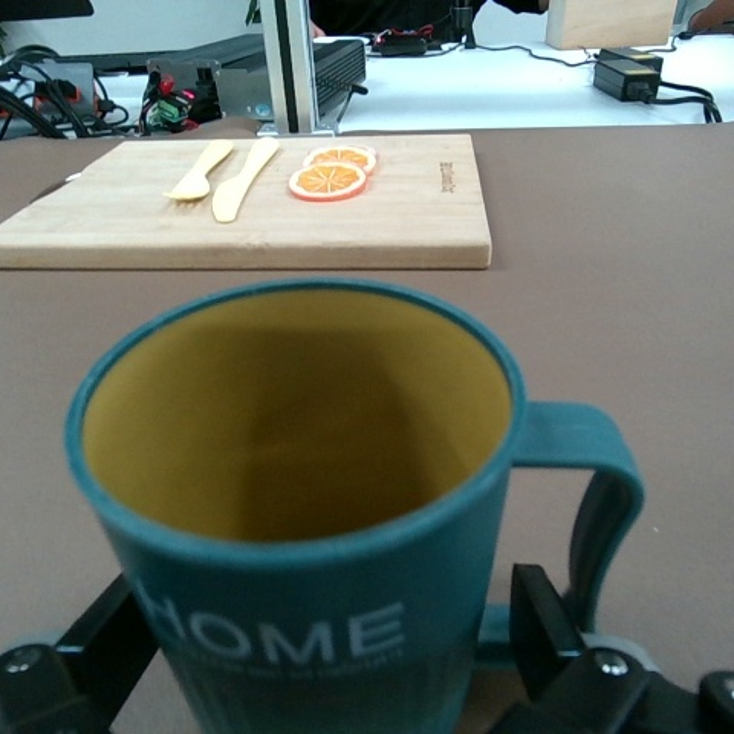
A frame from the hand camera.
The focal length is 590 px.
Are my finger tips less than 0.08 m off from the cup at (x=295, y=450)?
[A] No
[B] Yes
B
